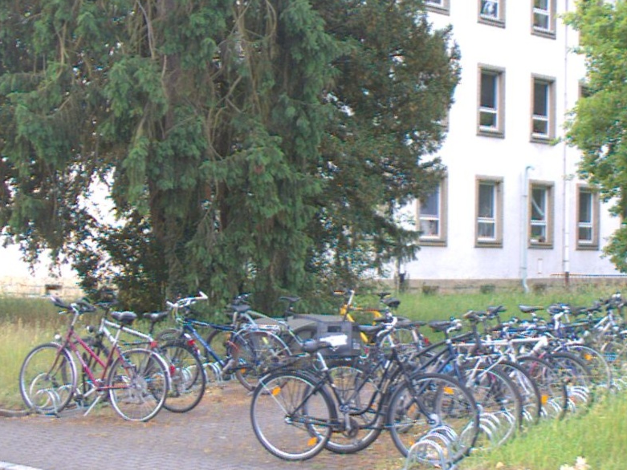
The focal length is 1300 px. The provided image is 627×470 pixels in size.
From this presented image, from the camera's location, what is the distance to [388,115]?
23579 millimetres

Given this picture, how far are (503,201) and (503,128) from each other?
233 cm

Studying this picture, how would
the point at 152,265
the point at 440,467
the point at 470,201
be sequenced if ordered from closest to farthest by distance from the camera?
the point at 440,467 < the point at 152,265 < the point at 470,201

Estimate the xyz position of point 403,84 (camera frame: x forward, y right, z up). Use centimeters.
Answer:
(2286, 158, 252)

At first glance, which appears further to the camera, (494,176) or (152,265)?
(494,176)

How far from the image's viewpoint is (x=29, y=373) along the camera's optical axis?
13.1 m

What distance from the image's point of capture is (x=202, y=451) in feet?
36.0

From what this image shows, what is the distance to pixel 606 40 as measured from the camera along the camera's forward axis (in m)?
30.7

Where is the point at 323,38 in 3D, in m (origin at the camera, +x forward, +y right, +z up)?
(23.34, 0.17, 3.37)

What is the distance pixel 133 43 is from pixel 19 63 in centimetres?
181

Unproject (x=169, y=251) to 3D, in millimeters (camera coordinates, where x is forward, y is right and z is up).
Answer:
(22024, -2443, -271)

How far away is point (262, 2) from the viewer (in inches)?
784

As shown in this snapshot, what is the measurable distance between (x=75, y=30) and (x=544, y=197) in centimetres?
2894

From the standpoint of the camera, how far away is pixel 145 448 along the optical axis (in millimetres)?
11124

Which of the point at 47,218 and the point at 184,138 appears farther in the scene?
the point at 47,218

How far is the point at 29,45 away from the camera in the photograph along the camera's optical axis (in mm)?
19171

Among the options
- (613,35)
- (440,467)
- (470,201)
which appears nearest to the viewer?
(440,467)

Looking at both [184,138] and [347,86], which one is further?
[347,86]

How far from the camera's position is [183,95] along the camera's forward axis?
18654 millimetres

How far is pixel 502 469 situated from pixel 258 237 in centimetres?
991

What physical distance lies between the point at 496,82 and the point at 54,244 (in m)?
26.8

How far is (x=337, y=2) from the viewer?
22397 millimetres

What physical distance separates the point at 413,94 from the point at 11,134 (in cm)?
762
